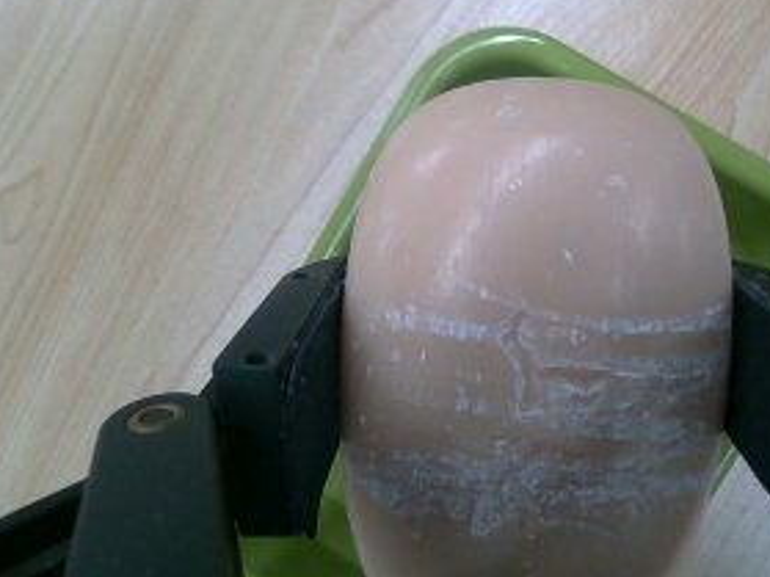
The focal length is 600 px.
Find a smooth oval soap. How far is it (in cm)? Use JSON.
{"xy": [536, 327], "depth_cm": 6.8}
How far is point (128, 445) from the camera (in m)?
0.063
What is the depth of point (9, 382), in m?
0.160
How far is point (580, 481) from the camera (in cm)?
7.1
